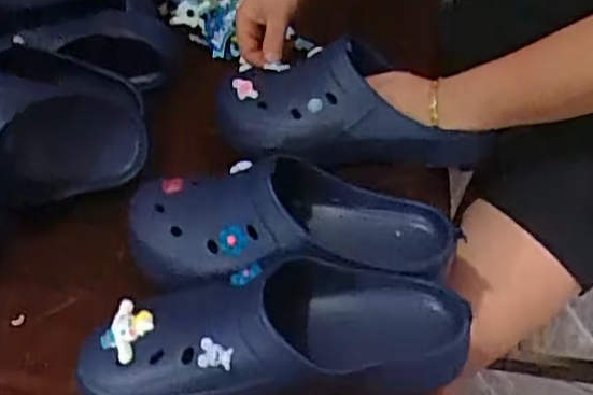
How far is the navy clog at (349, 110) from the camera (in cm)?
71.5
